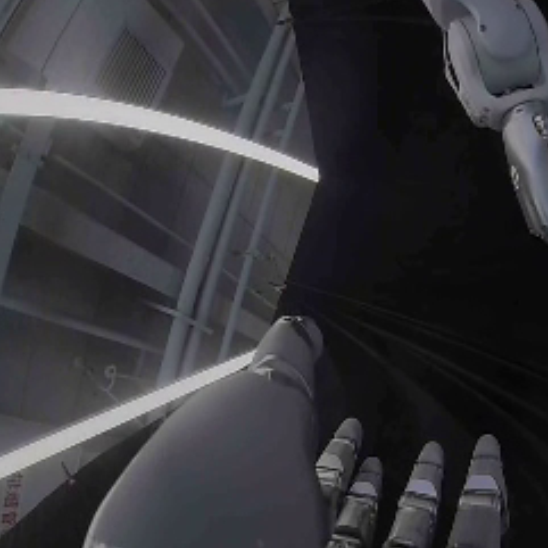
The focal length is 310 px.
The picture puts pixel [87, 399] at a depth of 219 centimeters.
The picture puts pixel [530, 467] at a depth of 62 centimeters.
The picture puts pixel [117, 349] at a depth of 229 centimeters.
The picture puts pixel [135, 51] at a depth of 218 centimeters.
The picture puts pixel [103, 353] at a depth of 223 centimeters.
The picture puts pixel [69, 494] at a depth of 70 centimeters.
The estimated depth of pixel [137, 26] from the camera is 217 centimeters.
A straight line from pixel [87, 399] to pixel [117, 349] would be 43 centimeters long.
